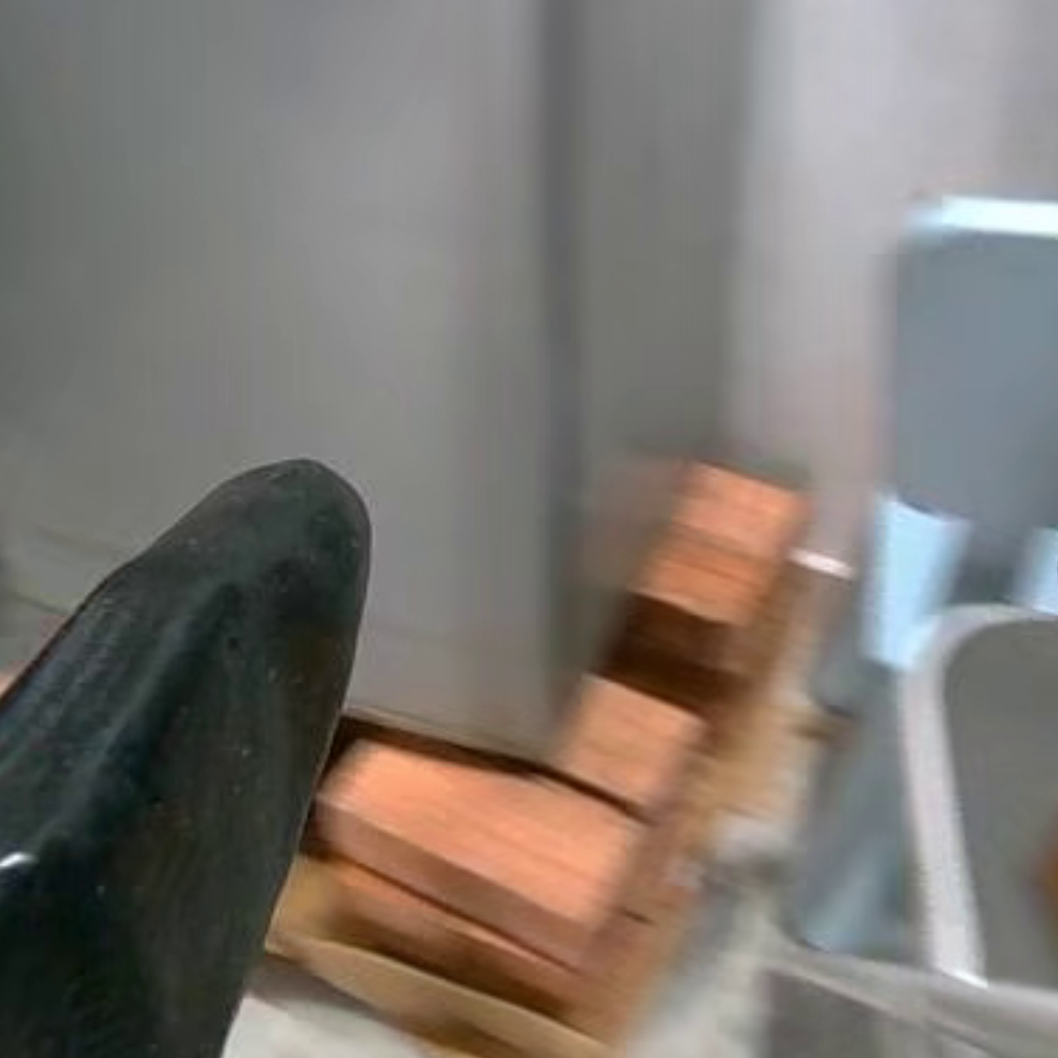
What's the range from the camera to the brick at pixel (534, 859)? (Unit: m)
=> 0.718 meters.
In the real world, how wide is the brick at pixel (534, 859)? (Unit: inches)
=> 3.6 inches.
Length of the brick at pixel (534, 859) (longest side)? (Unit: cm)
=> 21.0 centimeters.
